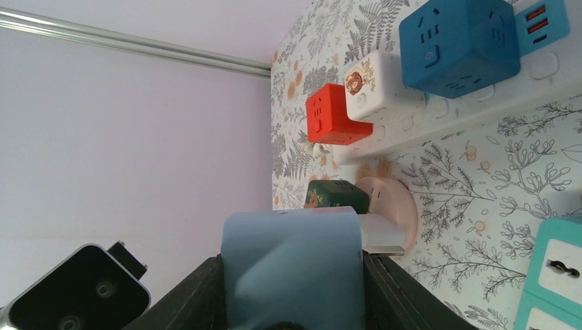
**Checking: how far is the point at [176, 193] from my camera right now? A rough figure will do.**
27 inches.

**How far from the camera would you say the point at [519, 176] is? A rough figure will do.**
The depth is 10 inches.

**In the actual world, the point at [465, 80] is how far from the point at [519, 176]? A rough figure will do.**
It comes to 4 inches.

**Depth of the point at [414, 223] from the viewer? A rough figure will do.**
That's 13 inches.

